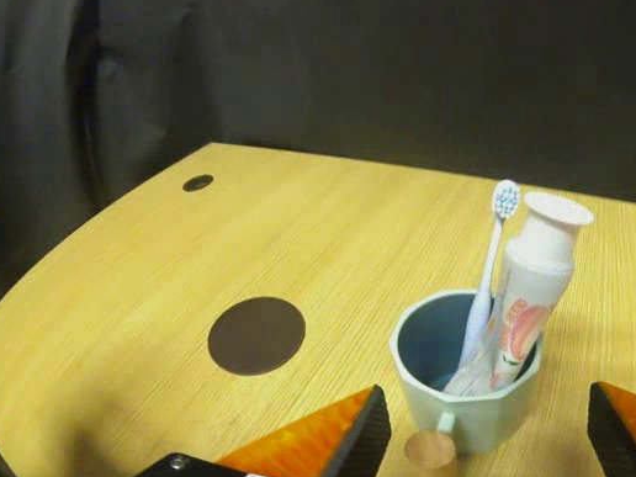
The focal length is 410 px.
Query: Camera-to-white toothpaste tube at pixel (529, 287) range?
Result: 125 millimetres
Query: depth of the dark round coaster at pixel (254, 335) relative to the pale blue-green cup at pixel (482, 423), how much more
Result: 175 millimetres
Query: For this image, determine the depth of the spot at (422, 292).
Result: 336 millimetres
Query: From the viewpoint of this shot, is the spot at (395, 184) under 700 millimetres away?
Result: Yep
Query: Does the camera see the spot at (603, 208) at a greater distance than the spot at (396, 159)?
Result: Nope
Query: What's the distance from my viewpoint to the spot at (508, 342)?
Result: 139 millimetres
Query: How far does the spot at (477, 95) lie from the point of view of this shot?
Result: 394 millimetres
